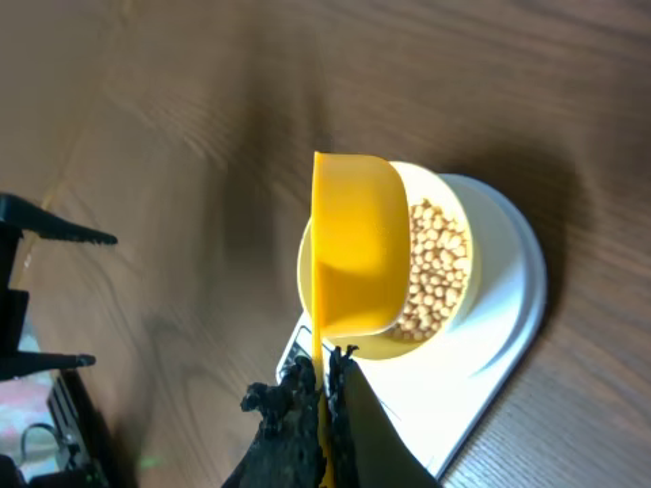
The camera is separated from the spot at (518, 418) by 27.2 centimeters.
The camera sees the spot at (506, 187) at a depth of 30.5 centimeters.
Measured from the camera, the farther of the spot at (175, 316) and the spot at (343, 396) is the spot at (175, 316).
